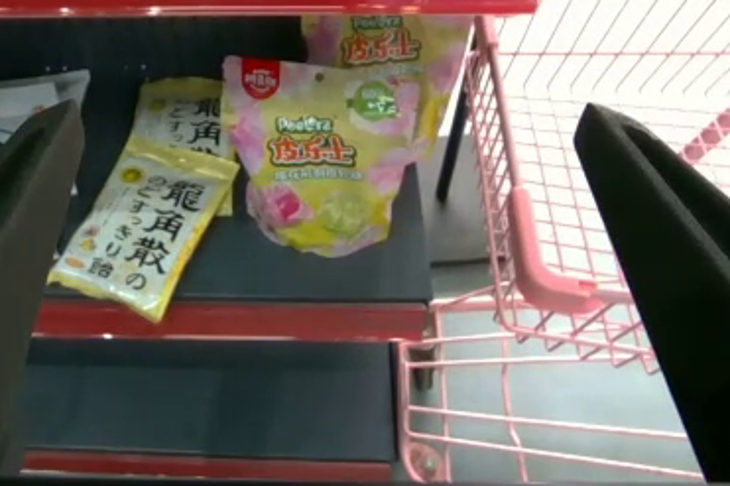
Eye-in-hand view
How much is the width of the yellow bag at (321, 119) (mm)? approx. 152 mm
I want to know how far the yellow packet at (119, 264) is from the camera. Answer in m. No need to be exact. approx. 0.64 m
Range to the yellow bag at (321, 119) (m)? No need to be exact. approx. 0.56 m
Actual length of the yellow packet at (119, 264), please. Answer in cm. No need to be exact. approx. 18 cm
